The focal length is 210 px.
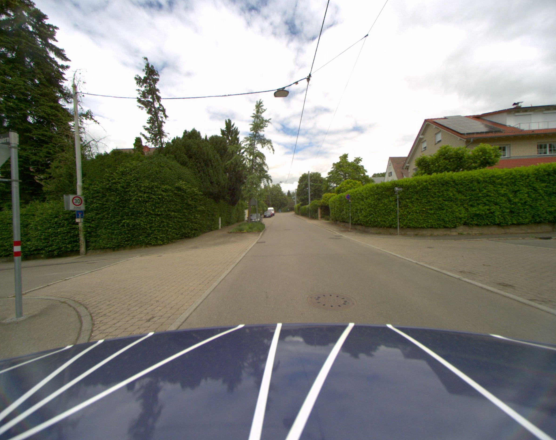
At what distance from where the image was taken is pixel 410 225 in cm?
1216

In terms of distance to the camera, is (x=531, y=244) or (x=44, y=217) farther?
(x=44, y=217)

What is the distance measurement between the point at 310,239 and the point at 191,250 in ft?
21.8

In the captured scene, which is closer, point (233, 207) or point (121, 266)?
point (121, 266)

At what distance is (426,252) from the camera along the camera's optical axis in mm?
8267

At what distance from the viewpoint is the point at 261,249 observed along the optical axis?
10307 mm

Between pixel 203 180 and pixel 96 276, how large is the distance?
991cm

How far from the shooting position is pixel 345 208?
18.7 meters

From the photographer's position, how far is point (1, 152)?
366 cm

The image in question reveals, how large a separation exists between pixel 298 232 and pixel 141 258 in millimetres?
10029

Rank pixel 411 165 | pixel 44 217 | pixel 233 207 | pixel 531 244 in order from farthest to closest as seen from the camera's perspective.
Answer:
pixel 411 165 → pixel 233 207 → pixel 44 217 → pixel 531 244

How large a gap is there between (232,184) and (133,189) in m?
11.6

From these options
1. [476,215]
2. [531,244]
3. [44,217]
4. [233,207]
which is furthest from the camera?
[233,207]

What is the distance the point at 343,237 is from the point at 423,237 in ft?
13.7

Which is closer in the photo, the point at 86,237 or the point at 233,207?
the point at 86,237

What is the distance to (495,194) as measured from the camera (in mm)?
10816

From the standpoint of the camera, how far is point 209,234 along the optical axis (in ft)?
55.2

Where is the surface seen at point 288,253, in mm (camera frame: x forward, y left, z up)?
(9066, -431, -1409)

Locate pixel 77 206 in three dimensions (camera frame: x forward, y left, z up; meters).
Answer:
(11.78, 10.98, 0.75)

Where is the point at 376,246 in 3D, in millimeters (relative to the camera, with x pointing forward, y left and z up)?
(9921, -4602, -1208)

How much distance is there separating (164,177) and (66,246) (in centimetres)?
634

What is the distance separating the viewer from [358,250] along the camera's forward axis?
29.5 feet

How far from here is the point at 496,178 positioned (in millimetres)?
10683
